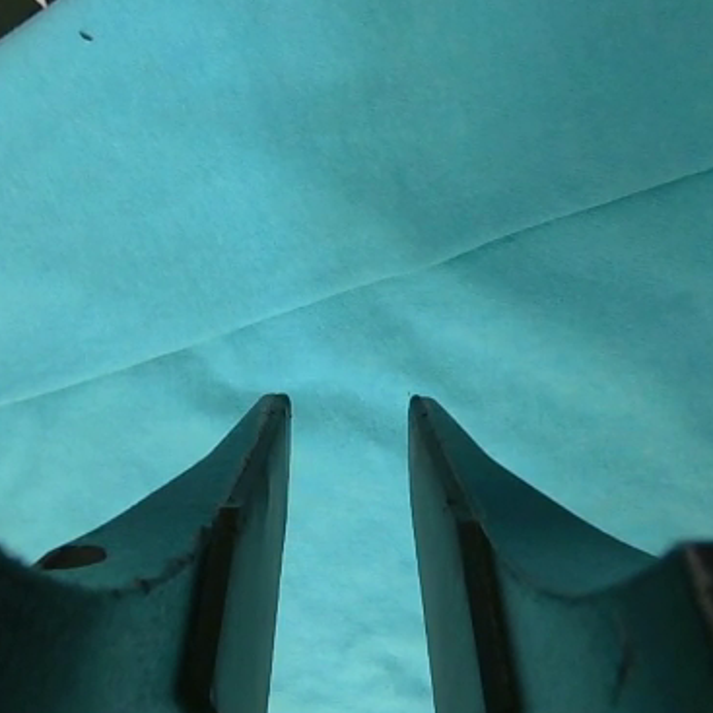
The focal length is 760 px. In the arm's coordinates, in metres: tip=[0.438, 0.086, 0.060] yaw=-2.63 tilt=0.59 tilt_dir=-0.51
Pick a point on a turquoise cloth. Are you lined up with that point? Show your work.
Turquoise cloth: at (566, 140)
Spot straight below the gripper: (410, 328)
Error right in the picture ~ 0.034 m
Error up in the picture ~ 0.049 m
Picture right, in the arm's axes = (cos(yaw), sin(yaw)) = (cos(-2.63), sin(-2.63)) = (-0.872, -0.490)
Picture up, in the arm's axes = (-sin(yaw), cos(yaw)) = (0.490, -0.872)
Move = error right * picture right + error up * picture up = 0.034 * (-0.872, -0.490) + 0.049 * (0.490, -0.872) = (-0.006, -0.059) m
Goal = tip + move = (0.438, 0.086) + (-0.006, -0.059) = (0.432, 0.027) m
Distance to move = sqrt((-0.006)**2 + (-0.059)**2) = 0.059 m
Lined up (within 0.02 m)? 0.059 >= 0.02, so no
